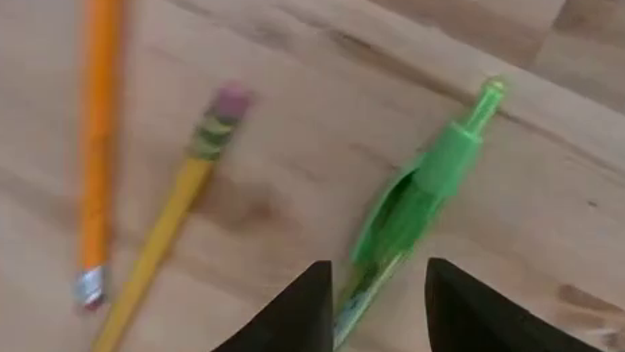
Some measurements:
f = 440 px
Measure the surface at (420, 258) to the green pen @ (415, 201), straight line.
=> 2.0 cm
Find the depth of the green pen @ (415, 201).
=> 11.0 cm
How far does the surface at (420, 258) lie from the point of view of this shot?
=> 12.0 cm
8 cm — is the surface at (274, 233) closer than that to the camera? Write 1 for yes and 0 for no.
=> 0
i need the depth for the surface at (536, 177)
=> 10.4 cm
